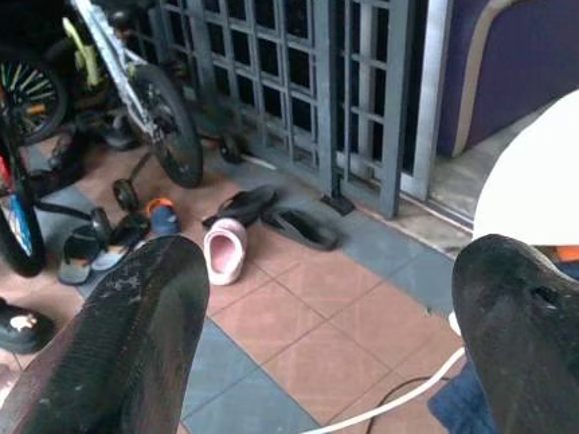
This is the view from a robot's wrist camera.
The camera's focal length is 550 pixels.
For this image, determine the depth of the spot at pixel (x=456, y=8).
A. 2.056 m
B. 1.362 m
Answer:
B
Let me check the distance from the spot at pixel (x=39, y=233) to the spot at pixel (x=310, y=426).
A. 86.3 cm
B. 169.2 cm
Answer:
A
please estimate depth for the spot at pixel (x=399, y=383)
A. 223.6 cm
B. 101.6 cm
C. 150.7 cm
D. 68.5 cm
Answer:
B
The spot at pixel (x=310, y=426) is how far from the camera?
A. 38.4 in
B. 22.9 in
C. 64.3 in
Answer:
A
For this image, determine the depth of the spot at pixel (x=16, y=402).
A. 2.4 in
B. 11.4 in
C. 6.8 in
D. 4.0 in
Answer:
A
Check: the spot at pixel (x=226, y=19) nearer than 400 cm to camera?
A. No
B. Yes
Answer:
B
